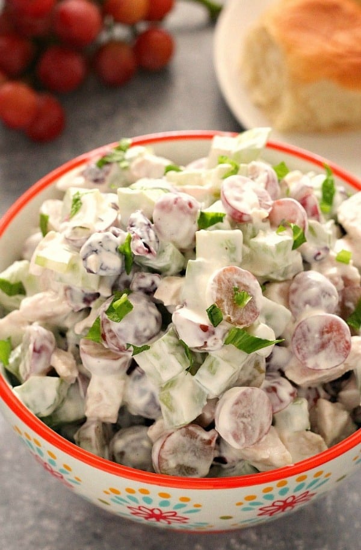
Question: how far away is the green parsley leaf located at 246,340 from the camera in this shot
(Unit: centimetres) No need to be exact.
Answer: 26cm

Question: How far is the whole red grape located at 61,68 from where the picture was taken (centimetres)? No need to be exact.
Answer: 44cm

Question: Check whether the distance from the camera to the pale green celery cube located at 239,146 is below 40cm.
Answer: yes

Question: How far away does the point at 197,41 sit from the point where this was shot (centimetres)? No need to be exact.
Answer: 49cm

Question: What's the depth to the point at 321,342 (centimetres)? No need to be exact.
Answer: 27cm

